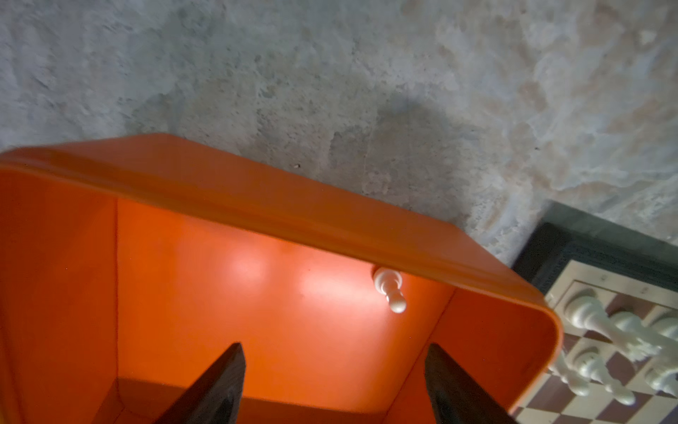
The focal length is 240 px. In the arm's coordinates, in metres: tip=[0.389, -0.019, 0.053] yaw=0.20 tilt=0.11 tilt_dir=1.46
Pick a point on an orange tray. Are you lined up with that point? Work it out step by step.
Orange tray: pixel (172, 249)
Spot straight below the gripper: (329, 285)
Error right in the image ≈ -0.080 m
Error up in the image ≈ 0.023 m
Image right, in the arm's axes = (cos(yaw), sin(yaw)) = (cos(0.20), sin(0.20)) = (0.980, 0.199)
Image up, in the arm's axes = (-sin(yaw), cos(yaw)) = (-0.199, 0.980)
Move = error right · image right + error up · image up = -0.080 · (0.980, 0.199) + 0.023 · (-0.199, 0.980) = (-0.083, 0.007) m
Target = tip + move = (0.389, -0.019) + (-0.083, 0.007) = (0.306, -0.012) m
Distance to move = √((-0.083)² + 0.007²) = 0.083 m
Lined up (within 0.02 m)? 0.083 ≥ 0.02, so no
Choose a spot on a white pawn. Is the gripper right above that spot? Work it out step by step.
White pawn: pixel (589, 364)
Spot straight below the gripper: (329, 285)
Error right in the image ≈ 0.160 m
Error up in the image ≈ -0.049 m
Image right, in the arm's axes = (cos(yaw), sin(yaw)) = (cos(0.20), sin(0.20)) = (0.980, 0.199)
Image up, in the arm's axes = (-sin(yaw), cos(yaw)) = (-0.199, 0.980)
Move = error right · image right + error up · image up = 0.160 · (0.980, 0.199) + (-0.049) · (-0.199, 0.980) = (0.167, -0.016) m
Target = tip + move = (0.389, -0.019) + (0.167, -0.016) = (0.556, -0.035) m
Distance to move = √(0.167² + (-0.016)²) = 0.168 m
Lined up (within 0.02 m)? 0.168 ≥ 0.02, so no
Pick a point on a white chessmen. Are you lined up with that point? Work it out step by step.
White chessmen: pixel (577, 384)
Spot straight below the gripper: (329, 285)
Error right in the image ≈ 0.132 m
Error up in the image ≈ -0.040 m
Image right, in the arm's axes = (cos(yaw), sin(yaw)) = (cos(0.20), sin(0.20)) = (0.980, 0.199)
Image up, in the arm's axes = (-sin(yaw), cos(yaw)) = (-0.199, 0.980)
Move = error right · image right + error up · image up = 0.132 · (0.980, 0.199) + (-0.040) · (-0.199, 0.980) = (0.137, -0.013) m
Target = tip + move = (0.389, -0.019) + (0.137, -0.013) = (0.526, -0.032) m
Distance to move = √(0.137² + (-0.013)²) = 0.138 m
Lined up (within 0.02 m)? 0.138 ≥ 0.02, so no
